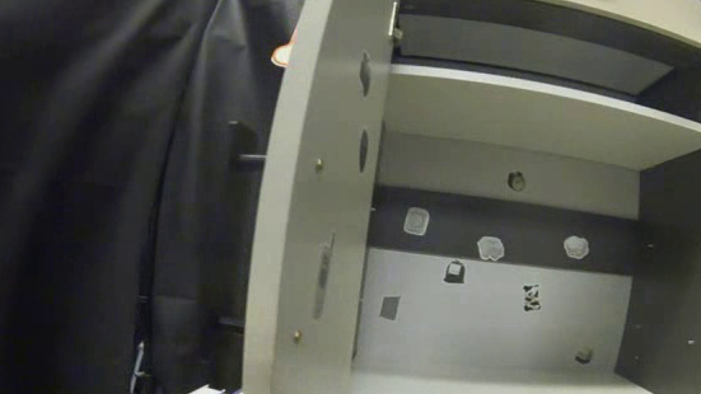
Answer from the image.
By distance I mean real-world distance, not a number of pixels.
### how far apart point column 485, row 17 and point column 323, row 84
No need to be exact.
47 centimeters or so.

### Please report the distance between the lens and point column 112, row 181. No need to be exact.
Depth: 63 centimeters.

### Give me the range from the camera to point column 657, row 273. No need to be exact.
Close to 51 centimeters.

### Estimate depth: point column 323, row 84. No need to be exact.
Point column 323, row 84 sits about 20 centimeters away.

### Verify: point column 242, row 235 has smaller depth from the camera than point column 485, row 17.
Nope.

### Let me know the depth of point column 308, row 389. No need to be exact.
21 centimeters, roughly.

